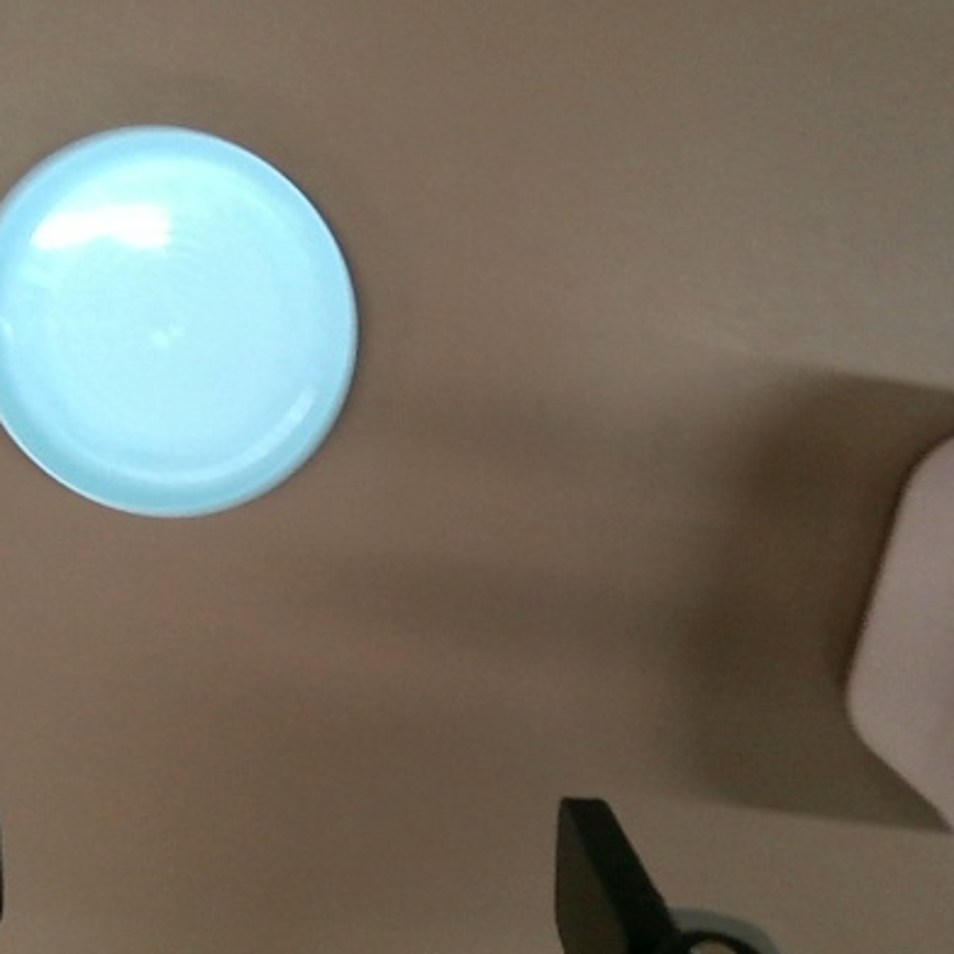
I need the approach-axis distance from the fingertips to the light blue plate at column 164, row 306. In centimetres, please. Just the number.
31.5
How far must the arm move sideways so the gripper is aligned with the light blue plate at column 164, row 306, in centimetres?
left: 7.5
